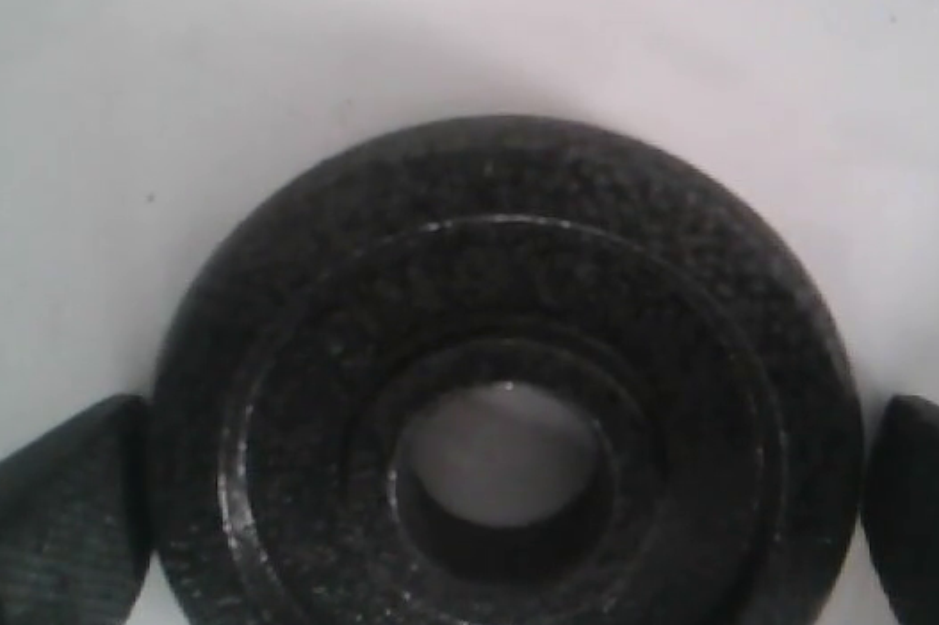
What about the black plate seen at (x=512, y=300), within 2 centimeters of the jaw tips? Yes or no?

No.

